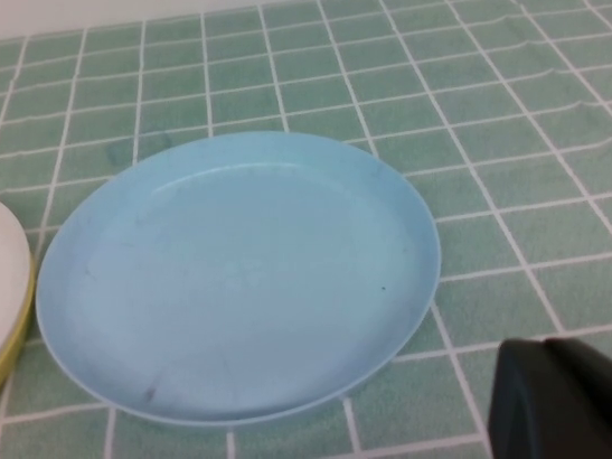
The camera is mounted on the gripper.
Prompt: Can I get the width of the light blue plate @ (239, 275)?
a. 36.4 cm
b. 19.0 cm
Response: b.

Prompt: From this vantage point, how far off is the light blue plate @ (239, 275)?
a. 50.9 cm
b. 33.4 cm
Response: b.

